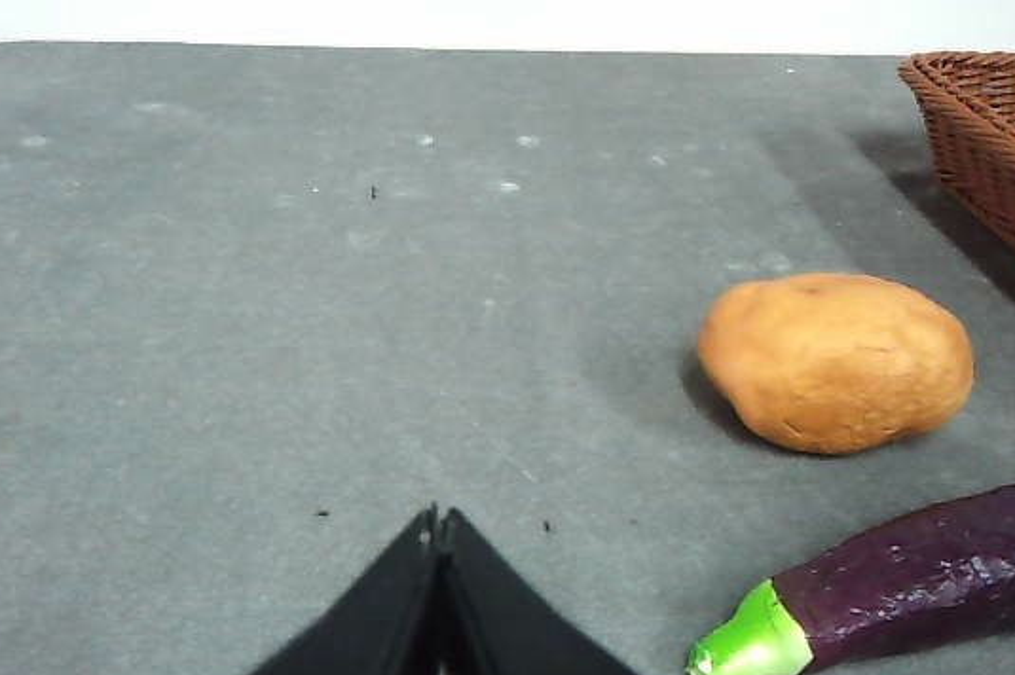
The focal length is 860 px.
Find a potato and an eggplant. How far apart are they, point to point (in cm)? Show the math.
Potato: pixel (835, 363), depth: about 27.7 cm
Eggplant: pixel (938, 575), depth: about 22.0 cm
Gap across the image: about 5.4 cm
Depth gap = 27.7 - 22.0 = 5.7 cm
Distance = sqrt(gap across the image^2 + depth gap^2) = sqrt(5.4^2 + 5.7^2) = 7.9 cm
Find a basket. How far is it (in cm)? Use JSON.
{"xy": [987, 120], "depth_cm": 41.3}
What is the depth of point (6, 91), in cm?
58.9
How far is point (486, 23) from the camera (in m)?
0.686
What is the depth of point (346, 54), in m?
0.678
